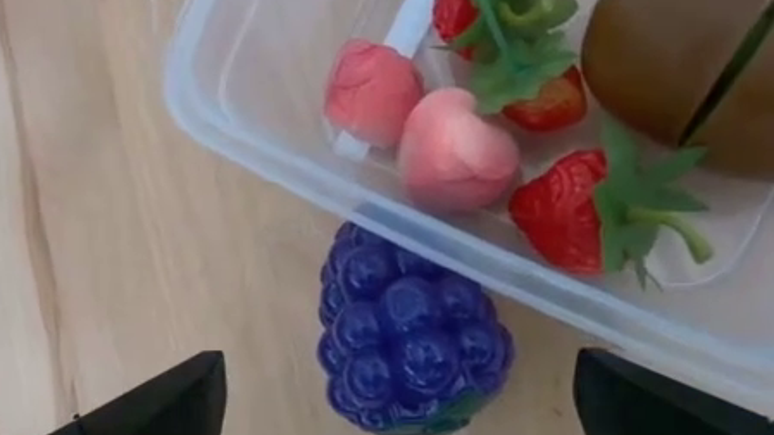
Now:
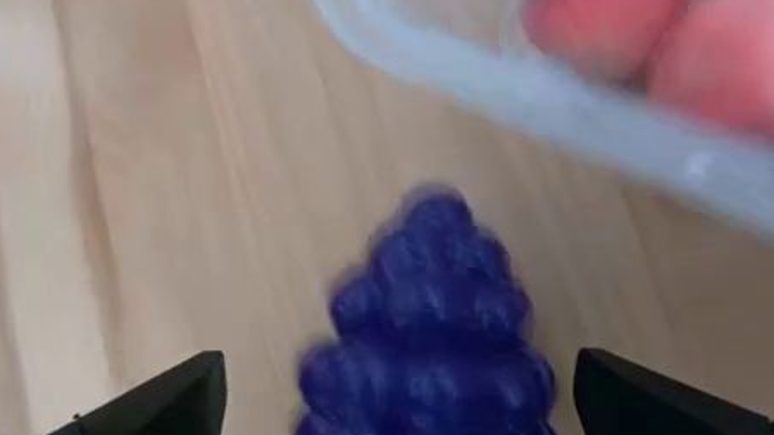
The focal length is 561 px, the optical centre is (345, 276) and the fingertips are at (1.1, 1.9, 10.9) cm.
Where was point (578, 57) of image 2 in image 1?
[355, 136]
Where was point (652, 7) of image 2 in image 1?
[388, 107]
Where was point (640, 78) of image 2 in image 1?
[392, 151]
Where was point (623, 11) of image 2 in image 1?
[372, 109]
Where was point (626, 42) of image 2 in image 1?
[379, 128]
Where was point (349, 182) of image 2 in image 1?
[229, 229]
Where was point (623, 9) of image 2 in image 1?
[372, 108]
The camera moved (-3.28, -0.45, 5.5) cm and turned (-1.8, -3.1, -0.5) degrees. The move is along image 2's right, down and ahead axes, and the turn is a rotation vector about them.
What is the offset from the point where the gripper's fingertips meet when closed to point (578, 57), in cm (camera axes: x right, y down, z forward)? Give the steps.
In image 1: (355, 136)
Lens distortion: small
Corrected for the turn = (355, 136) rotated by (1.8, 3.1, 0.5) degrees = (387, 117)
Shift in x = 387 - 578 = -191 px
Pixels from centre = 387 - 345 = 42 px
Depth = (focal length * move right - pixels from centre * move ahead) / shift = (561 * (-3.28) - 42 * 5.5) / (-191) = (-1840.08 - 231) / (-191) = -2071.08 / (-191) = 10.8 cm
Right of the camera = (x - centre x) * depth / focal length = (578 - 345) * 10.8 / 561 = 4.5 cm
Down from the camera = (y - centre y) * depth / focal length = (57 - 276) * 10.8 / 561 = -4.2 cm
From the fingertips = (right, down, depth) - fingertips = (4.5, -4.2, 10.8) - (1.1, 1.9, 10.9) = (3.4, -6.1, -0.1) cm
Between the fingers? no
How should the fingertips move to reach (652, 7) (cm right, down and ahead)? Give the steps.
In image 1: (388, 107)
Lens distortion: small
Corrected for the turn = (388, 107) rotated by (1.8, 3.1, 0.5) degrees = (421, 87)
Shift in x = 421 - 652 = -231 px
Pixels from centre = 421 - 345 = 76 px
Depth = (focal length * move right - pixels from centre * move ahead) / shift = (561 * (-3.28) - 76 * 5.5) / (-231) = (-1840.08 - 418) / (-231) = -2258.08 / (-231) = 9.8 cm
Right of the camera = (x - centre x) * depth / focal length = (652 - 345) * 9.8 / 561 = 5.4 cm
Down from the camera = (y - centre y) * depth / focal length = (7 - 276) * 9.8 / 561 = -4.7 cm
From the fingertips = (right, down, depth) - fingertips = (5.4, -4.7, 9.8) - (1.1, 1.9, 10.9) = (4.3, -6.6, -1.1) cm
Between the fingers? no
